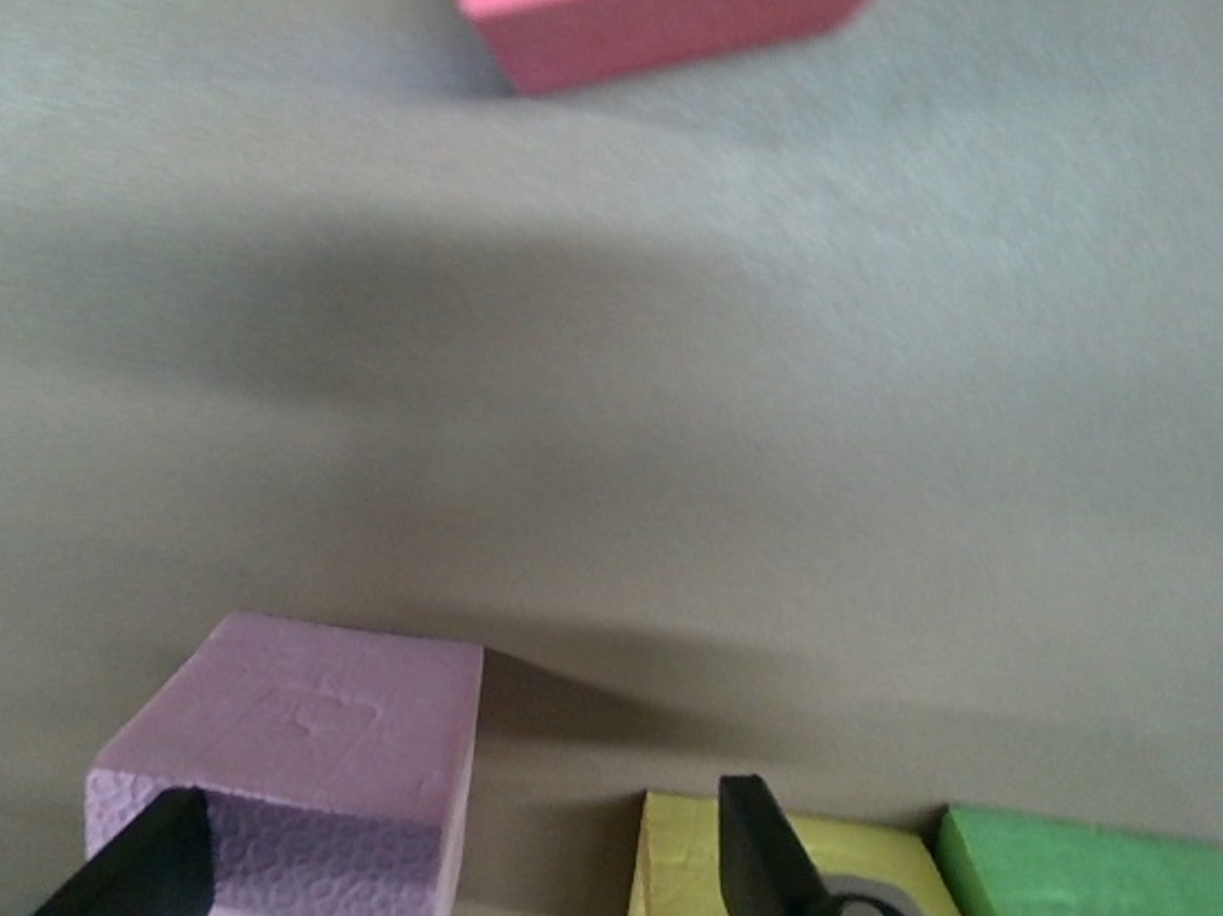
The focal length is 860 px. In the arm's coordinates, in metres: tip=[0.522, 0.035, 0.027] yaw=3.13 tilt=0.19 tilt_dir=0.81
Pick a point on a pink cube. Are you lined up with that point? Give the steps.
Pink cube: pixel (307, 792)
Where the gripper would land: (466, 788)
Error right in the picture ≈ -0.022 m
Error up in the picture ≈ 0.014 m
Picture right, in the arm's axes = (cos(yaw), sin(yaw)) = (cos(3.13), sin(3.13)) = (-1.000, 0.012)
Picture up, in the arm's axes = (-sin(yaw), cos(yaw)) = (-0.012, -1.000)
Move = error right × picture right + error up × picture up = -0.022 × (-1.000, 0.012) + 0.014 × (-0.012, -1.000) = (0.022, -0.014) m
Goal = tip + move = (0.522, 0.035) + (0.022, -0.014) = (0.544, 0.021) m
Distance to move = √(0.022² + (-0.014)²) = 0.026 m
Lined up (within 0.02 m)? 0.026 ≥ 0.02, so no
